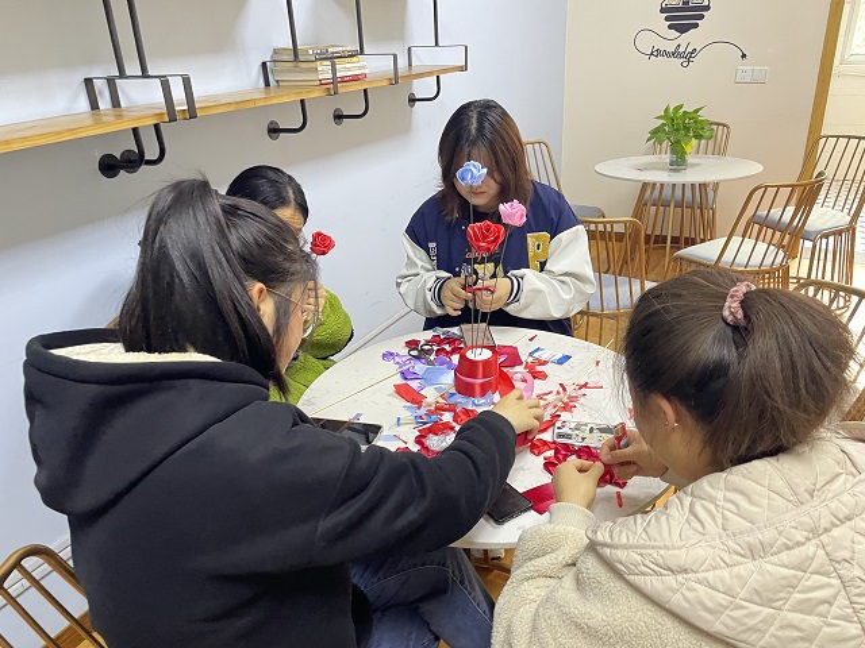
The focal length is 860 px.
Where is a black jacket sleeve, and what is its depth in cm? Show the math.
Pixel: (416, 493)
Opposite edges: (315, 542), (512, 448)
Apparent size = sqrt((512 - 315)^2 + (542 - 448)^2) = 218 px
Actual size ≈ 29.2 cm
Depth = focal length * actual size / apparent size = 860 * 29.2 / 218 = 115.2 cm
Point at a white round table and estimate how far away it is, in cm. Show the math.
Pixel: (385, 408)
Opposite edges: (312, 384), (664, 483)
Apparent size = sqrt((664 - 312)^2 + (483 - 384)^2) = 366 px
Actual size ≈ 72.3 cm
Depth = focal length * actual size / apparent size = 860 * 72.3 / 366 = 169.9 cm
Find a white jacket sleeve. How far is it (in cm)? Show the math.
Pixel: (556, 281)
Opposite edges: (522, 316), (588, 245)
Apparent size = sqrt((588 - 522)^2 + (316 - 245)^2) = 97 px
Actual size ≈ 22.9 cm
Depth = focal length * actual size / apparent size = 860 * 22.9 / 97 = 203.0 cm
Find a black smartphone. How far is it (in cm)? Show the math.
Pixel: (352, 429)
Opposite edges: (312, 420), (377, 435)
Apparent size = sqrt((377 - 312)^2 + (435 - 420)^2) = 67 px
Actual size ≈ 12.1 cm
Depth = focal length * actual size / apparent size = 860 * 12.1 / 67 = 155.3 cm
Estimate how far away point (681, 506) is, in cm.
110.9
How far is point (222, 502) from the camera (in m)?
1.039
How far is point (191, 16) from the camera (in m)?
1.955
